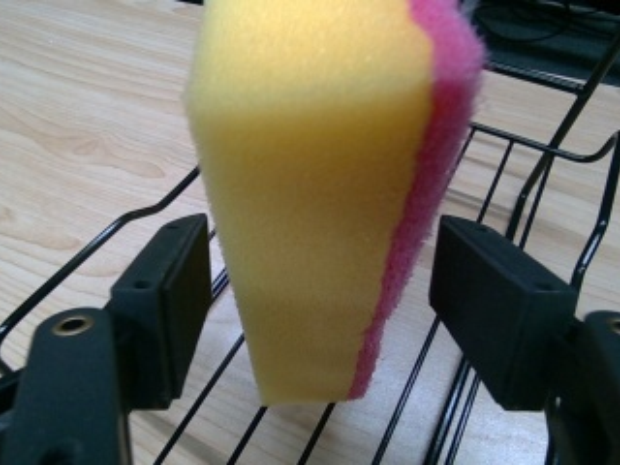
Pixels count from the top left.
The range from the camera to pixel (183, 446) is 14.9 cm.
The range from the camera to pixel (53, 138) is 25.2 cm.
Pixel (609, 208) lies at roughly 14.3 cm from the camera.
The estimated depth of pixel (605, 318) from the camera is 7.1 cm.
